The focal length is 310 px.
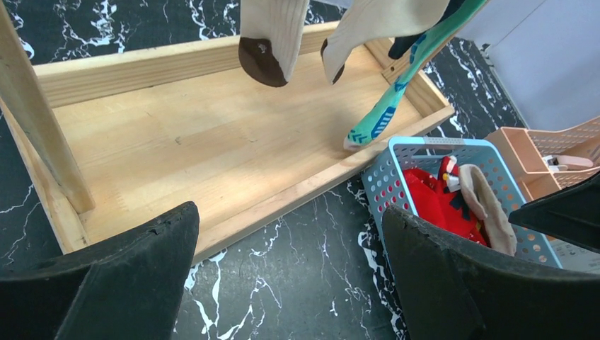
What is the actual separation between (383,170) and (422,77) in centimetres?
24.7

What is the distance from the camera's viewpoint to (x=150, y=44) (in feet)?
1.371

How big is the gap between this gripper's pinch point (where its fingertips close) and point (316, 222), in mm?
242

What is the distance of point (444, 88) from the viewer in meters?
0.651

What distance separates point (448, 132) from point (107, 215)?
568 millimetres

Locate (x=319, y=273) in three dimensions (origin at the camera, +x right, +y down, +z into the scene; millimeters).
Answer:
(29, 116, 356)

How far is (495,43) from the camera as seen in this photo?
84.1cm

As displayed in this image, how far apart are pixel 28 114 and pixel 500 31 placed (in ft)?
3.311

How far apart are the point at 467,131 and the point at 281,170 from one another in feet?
1.389

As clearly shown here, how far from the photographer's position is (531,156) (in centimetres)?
49.6

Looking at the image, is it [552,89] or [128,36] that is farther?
[552,89]

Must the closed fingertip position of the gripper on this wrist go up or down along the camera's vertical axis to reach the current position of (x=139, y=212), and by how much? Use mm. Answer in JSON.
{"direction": "down", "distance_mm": 22}

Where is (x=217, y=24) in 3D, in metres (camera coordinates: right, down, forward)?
(-0.123, -0.237, 0.485)

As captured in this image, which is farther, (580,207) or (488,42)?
(488,42)

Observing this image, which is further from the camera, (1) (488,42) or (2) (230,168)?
(1) (488,42)

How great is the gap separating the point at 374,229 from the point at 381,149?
109 mm

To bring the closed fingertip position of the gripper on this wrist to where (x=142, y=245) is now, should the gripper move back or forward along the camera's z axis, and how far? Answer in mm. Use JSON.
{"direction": "back", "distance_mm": 55}

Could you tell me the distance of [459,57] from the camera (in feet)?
2.437

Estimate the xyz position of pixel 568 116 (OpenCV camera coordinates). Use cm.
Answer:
(62.7, -12.9, 69.1)

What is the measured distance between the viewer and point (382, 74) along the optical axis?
0.576 meters

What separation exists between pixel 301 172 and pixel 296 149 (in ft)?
0.113

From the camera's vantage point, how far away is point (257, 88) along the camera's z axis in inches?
17.47

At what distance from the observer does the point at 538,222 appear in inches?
12.59

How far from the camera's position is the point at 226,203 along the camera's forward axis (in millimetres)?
347

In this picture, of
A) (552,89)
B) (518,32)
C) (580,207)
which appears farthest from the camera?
(518,32)

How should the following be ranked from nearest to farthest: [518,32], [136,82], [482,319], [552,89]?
[482,319]
[136,82]
[552,89]
[518,32]

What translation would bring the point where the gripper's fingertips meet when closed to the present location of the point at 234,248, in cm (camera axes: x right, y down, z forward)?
(-6.3, 6.5, 18.4)
